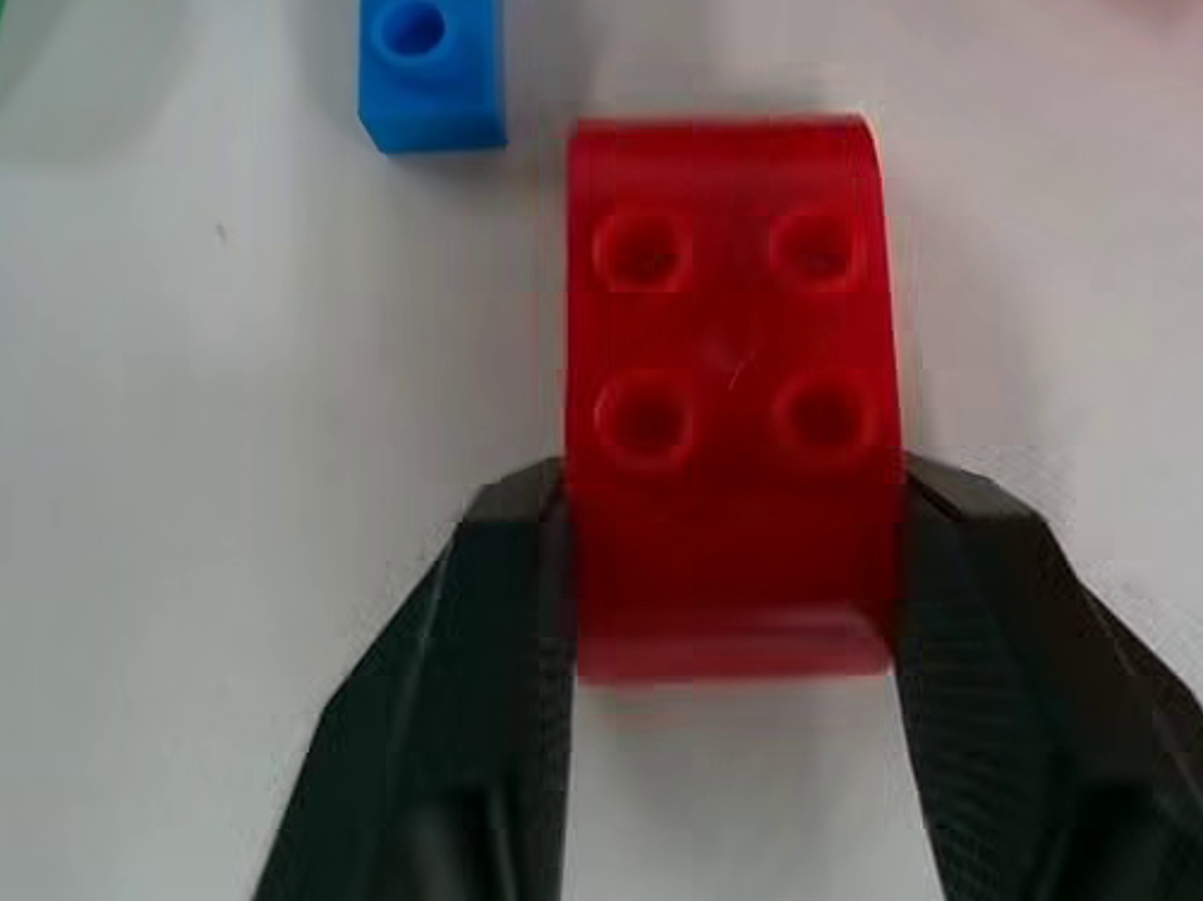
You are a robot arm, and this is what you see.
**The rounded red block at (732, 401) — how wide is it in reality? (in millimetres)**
29 mm

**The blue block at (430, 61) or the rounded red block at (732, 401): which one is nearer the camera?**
the rounded red block

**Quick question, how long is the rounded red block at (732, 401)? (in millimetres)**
54 mm

